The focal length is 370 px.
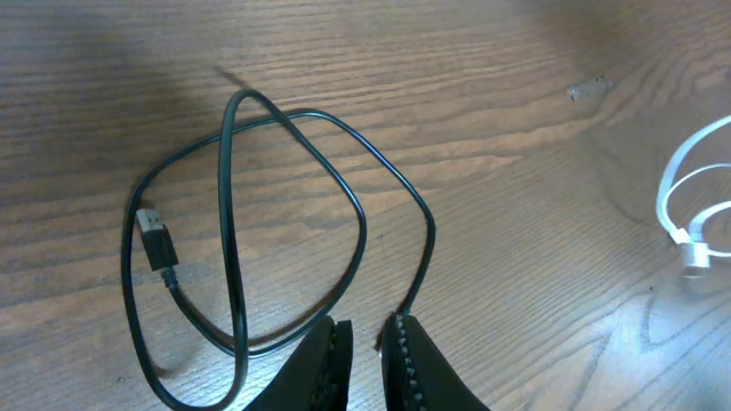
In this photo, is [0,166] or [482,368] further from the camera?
[482,368]

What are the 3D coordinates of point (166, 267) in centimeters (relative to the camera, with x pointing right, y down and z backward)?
(-10.6, 3.2, -19.3)

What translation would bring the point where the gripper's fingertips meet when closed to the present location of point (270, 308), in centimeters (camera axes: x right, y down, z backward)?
(-5.7, 2.7, -12.5)

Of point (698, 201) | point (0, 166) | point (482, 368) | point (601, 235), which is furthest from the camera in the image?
point (698, 201)

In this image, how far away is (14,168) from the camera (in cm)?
18.2

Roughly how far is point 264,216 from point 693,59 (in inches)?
24.55

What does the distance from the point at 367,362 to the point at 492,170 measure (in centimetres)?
18.5

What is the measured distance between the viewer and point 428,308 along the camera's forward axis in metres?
0.264

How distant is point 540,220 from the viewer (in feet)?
1.073

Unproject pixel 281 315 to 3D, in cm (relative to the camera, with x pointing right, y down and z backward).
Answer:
(-5.2, 6.6, -22.2)

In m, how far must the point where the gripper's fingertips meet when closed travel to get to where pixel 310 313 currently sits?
0.142

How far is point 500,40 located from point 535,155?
11.4 cm

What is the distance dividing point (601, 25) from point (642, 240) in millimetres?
251

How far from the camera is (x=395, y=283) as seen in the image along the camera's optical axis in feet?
0.843

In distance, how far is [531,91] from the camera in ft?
1.162

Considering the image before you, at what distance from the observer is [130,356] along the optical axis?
18.7 centimetres

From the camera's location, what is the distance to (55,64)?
7.75 inches

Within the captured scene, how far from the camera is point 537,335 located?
30.2 centimetres

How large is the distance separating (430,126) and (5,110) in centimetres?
25.7

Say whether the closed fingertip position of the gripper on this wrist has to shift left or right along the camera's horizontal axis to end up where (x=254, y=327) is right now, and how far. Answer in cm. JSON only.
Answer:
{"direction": "left", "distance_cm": 6.5}

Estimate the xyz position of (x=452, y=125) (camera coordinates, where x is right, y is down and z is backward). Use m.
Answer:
(0.070, -0.067, -0.305)

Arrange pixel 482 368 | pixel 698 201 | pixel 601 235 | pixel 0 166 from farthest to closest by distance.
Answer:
pixel 698 201 → pixel 601 235 → pixel 482 368 → pixel 0 166

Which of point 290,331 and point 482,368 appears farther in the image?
point 482,368

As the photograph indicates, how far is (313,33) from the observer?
0.266 meters

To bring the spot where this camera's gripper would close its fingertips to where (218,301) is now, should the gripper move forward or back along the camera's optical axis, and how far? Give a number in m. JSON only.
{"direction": "forward", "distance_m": 0.114}

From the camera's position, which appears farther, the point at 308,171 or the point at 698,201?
the point at 698,201

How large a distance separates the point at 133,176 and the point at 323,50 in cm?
15.1
